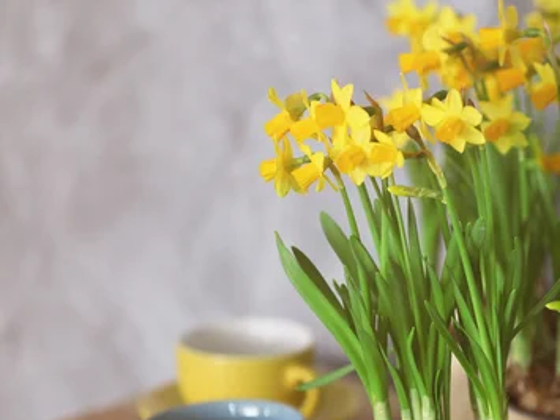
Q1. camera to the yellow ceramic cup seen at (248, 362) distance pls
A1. 4.7ft

